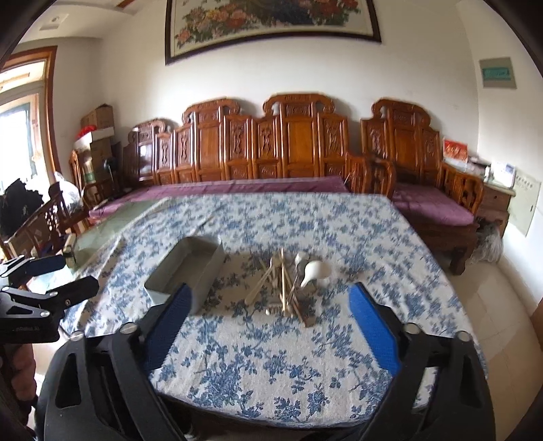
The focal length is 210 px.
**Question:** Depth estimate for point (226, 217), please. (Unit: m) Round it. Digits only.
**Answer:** 0.72

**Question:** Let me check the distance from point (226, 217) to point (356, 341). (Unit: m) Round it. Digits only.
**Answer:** 0.57

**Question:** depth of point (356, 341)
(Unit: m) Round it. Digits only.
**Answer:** 0.29

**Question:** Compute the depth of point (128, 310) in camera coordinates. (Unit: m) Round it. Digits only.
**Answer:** 0.36

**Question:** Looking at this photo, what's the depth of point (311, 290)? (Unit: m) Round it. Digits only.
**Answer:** 0.40

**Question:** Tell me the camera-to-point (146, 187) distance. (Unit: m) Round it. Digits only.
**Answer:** 1.70

